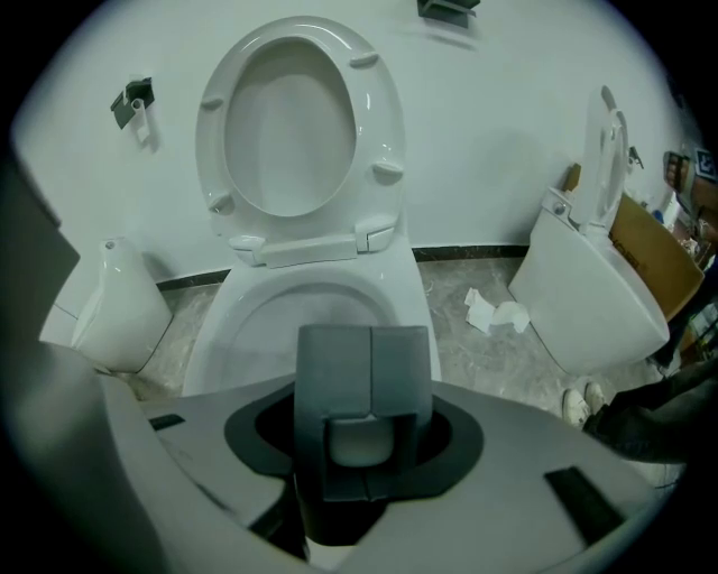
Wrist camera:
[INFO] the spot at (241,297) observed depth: 265 millimeters
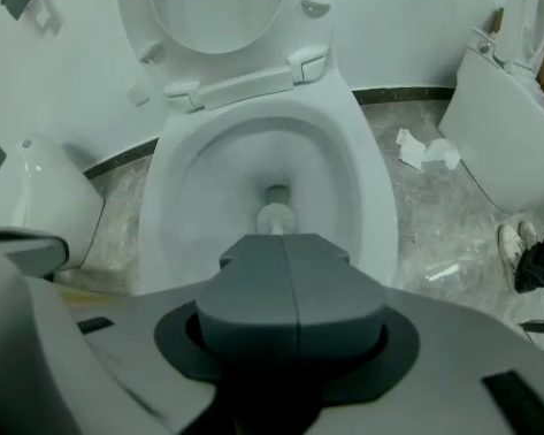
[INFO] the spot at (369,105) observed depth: 677 millimeters
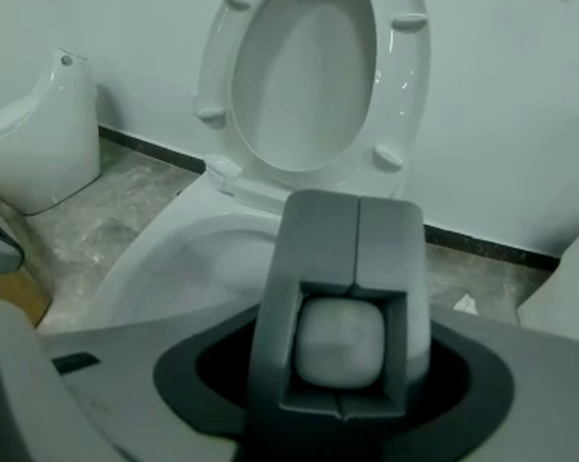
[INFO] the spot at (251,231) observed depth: 434 millimeters
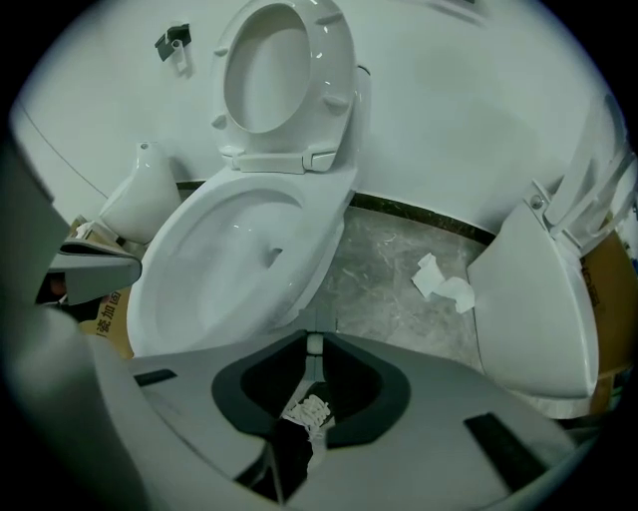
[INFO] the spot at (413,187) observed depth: 605 millimeters
